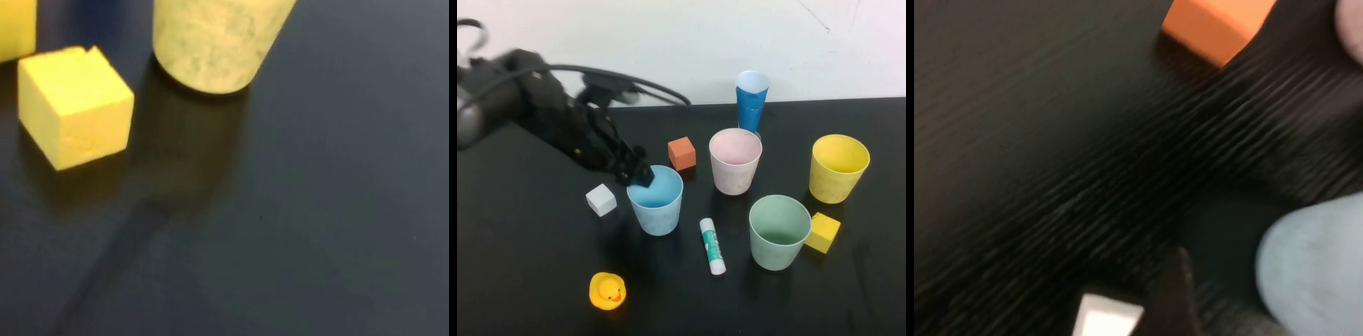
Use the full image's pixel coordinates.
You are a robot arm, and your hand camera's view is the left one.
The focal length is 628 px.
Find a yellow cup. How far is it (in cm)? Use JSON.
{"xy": [222, 21], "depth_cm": 32.4}
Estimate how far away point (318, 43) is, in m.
0.43
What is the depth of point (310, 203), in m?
0.34
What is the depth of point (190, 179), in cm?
31.5
